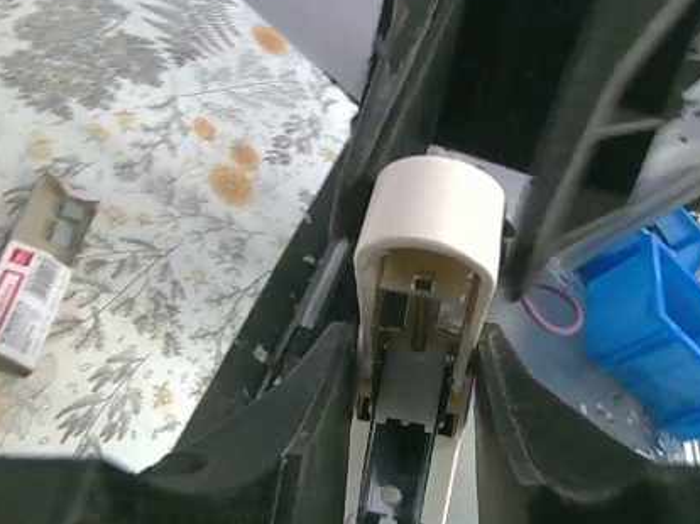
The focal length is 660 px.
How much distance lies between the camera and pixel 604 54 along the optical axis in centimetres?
11.3

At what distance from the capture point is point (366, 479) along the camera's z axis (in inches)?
5.19

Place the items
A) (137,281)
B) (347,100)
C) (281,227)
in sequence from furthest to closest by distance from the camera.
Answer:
(347,100) > (281,227) > (137,281)

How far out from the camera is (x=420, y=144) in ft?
0.461

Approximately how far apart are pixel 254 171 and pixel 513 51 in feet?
1.403

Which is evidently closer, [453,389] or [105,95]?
[453,389]

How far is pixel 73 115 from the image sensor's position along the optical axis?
0.484 m

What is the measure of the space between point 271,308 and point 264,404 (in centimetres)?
42.2

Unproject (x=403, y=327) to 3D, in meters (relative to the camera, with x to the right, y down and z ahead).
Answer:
(0.010, 0.012, 0.117)

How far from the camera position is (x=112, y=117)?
1.657 feet

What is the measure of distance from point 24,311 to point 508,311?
48.3 cm

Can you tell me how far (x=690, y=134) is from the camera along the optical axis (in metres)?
0.445

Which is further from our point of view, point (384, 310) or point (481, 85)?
point (481, 85)

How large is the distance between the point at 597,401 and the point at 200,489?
0.745m

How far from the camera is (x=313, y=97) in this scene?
2.253 feet

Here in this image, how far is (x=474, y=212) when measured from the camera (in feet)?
0.317

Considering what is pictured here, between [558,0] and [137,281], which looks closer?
[558,0]

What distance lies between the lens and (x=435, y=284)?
10.4cm

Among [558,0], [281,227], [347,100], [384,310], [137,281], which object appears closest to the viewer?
[384,310]

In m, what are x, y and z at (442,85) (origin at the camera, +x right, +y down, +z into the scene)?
(0.020, -0.039, 0.143)

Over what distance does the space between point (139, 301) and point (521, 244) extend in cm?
37.6

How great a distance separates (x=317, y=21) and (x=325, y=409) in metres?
0.702

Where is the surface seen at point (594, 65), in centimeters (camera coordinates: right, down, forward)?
(4.3, -3.5, 11.2)
